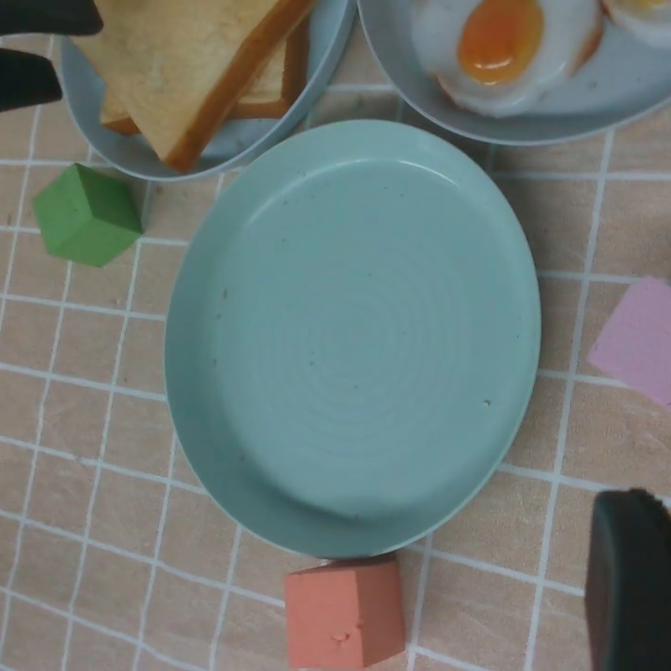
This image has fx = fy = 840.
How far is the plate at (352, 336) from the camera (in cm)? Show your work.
Physical size: about 18.4 cm
Opposite edges: (321, 557), (383, 122)
Apparent size = sqrt((383 - 321)^2 + (557 - 122)^2) = 439 px
Distance = focal length * physical size / apparent size = 840 * 18.4 / 439 = 35.2 cm
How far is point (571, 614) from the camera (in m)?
0.316
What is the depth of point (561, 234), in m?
0.335
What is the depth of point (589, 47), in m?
0.333
